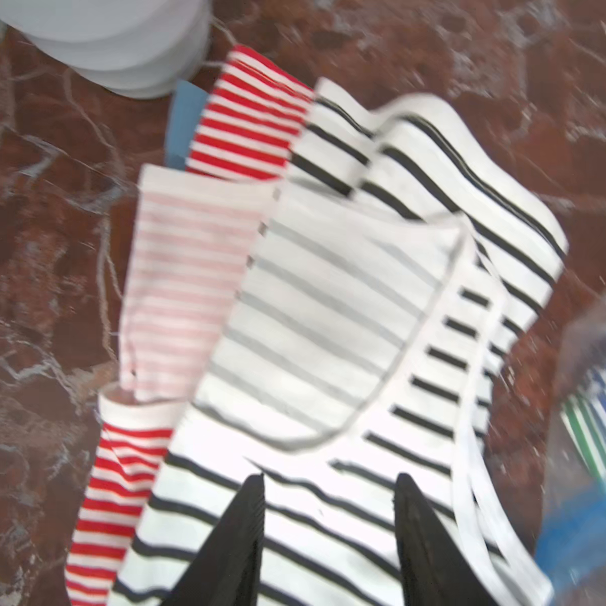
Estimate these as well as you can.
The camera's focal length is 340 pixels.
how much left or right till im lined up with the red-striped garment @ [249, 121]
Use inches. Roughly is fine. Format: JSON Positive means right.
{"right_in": -2}

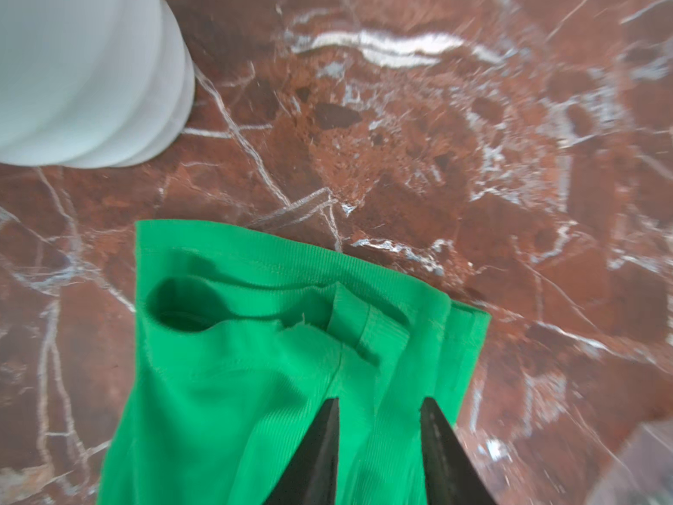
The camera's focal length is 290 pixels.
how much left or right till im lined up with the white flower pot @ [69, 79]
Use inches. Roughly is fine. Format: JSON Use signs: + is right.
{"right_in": -4}

